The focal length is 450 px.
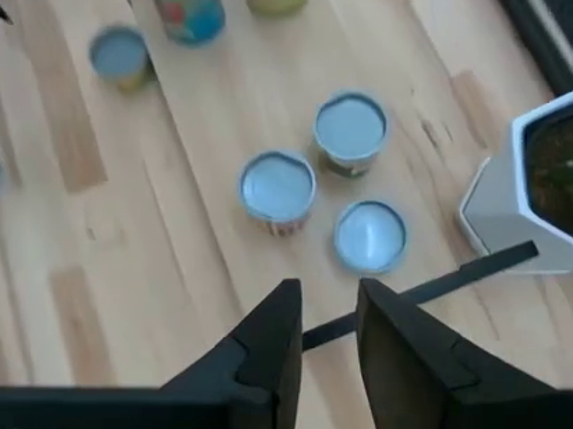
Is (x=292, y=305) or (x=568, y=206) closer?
(x=292, y=305)

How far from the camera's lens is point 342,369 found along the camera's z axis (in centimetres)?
44.3

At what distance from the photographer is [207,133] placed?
458mm

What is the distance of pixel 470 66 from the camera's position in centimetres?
51.7

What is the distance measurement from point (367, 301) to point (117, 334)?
418mm

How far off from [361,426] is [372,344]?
383mm

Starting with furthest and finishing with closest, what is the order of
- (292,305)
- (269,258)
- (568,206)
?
(269,258) → (568,206) → (292,305)

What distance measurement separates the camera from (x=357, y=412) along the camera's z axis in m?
0.433

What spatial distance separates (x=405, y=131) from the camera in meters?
0.500

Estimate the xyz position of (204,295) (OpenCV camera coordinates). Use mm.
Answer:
(-84, 84, 464)

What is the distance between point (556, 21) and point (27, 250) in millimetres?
636

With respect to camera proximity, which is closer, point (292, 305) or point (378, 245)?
point (292, 305)

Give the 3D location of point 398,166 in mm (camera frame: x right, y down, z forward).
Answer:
(109, -47, 445)

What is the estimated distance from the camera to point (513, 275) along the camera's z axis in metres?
0.457

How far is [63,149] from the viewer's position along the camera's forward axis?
50.6cm

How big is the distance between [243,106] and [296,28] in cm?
10.5

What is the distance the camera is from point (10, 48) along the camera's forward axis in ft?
1.765

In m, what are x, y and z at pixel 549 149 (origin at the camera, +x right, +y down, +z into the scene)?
(0.210, -0.052, 0.360)

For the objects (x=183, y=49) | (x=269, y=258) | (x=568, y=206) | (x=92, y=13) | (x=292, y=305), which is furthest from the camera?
(x=92, y=13)

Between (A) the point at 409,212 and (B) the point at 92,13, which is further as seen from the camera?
(B) the point at 92,13

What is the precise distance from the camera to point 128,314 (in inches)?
18.14

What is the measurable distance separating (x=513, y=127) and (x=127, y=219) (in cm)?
37.9

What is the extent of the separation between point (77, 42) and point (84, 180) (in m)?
0.173
